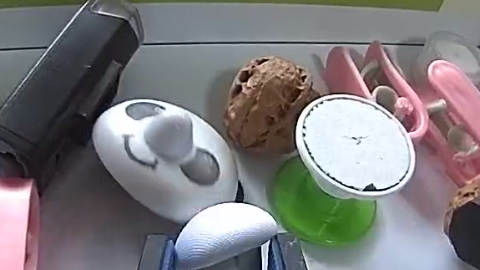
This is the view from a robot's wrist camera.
### Was the camera aimed too far left to have the green-and-white stand near (346, 162) centred?
Yes

### In a list sorted by increasing x-coordinate, would an object exactly at the image centre come before or after the black case near (66, 95)?
After

